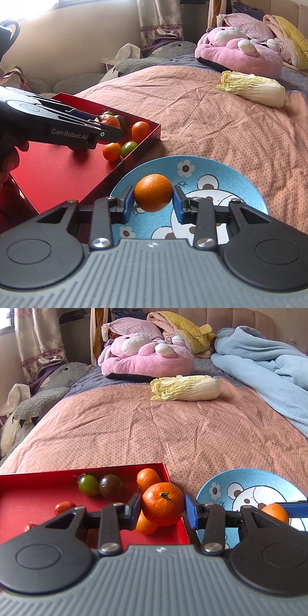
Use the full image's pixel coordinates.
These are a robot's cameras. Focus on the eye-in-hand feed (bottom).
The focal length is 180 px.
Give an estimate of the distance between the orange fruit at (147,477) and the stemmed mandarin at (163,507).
approx. 9.9 cm

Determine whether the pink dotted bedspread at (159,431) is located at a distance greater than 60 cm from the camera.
no

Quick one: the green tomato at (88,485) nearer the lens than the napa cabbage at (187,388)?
yes

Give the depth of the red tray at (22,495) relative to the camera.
approx. 23.5 cm

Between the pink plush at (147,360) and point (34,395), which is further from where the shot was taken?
point (34,395)

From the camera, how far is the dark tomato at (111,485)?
approx. 23.0 cm

